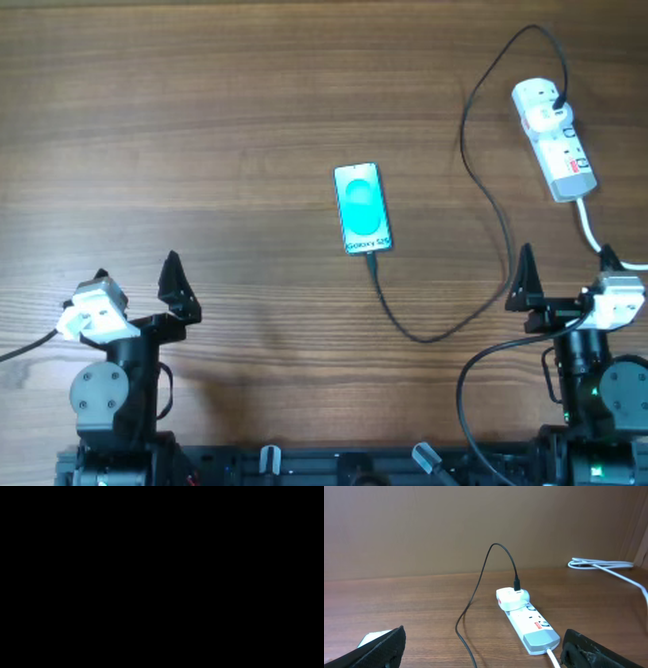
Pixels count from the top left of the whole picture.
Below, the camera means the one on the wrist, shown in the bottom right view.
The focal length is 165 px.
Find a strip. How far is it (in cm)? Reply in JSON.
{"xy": [532, 627], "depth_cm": 31.7}
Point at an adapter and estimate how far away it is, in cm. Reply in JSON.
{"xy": [512, 598], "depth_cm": 36.0}
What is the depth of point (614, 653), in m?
0.065
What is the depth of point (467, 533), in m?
0.587
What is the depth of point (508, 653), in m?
0.298
